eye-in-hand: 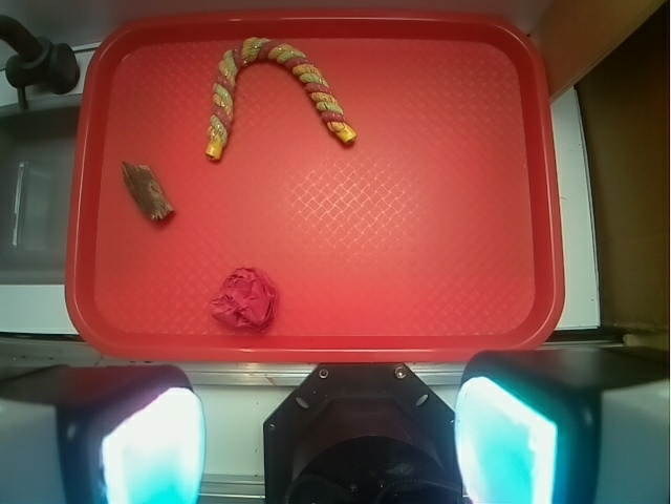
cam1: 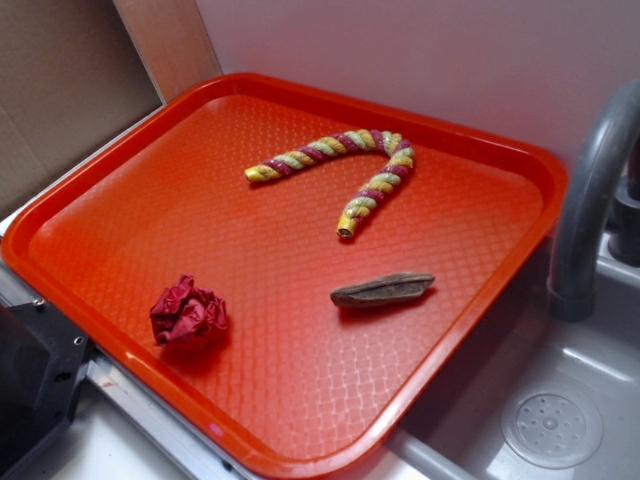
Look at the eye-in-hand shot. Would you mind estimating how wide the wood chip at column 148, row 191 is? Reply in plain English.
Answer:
Approximately 2.5 centimetres.
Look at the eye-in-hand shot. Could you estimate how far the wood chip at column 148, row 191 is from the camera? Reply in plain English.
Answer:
Its depth is about 28.6 centimetres.
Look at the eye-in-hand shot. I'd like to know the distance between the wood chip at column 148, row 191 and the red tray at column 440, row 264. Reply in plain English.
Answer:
Estimated: 25.4 centimetres.
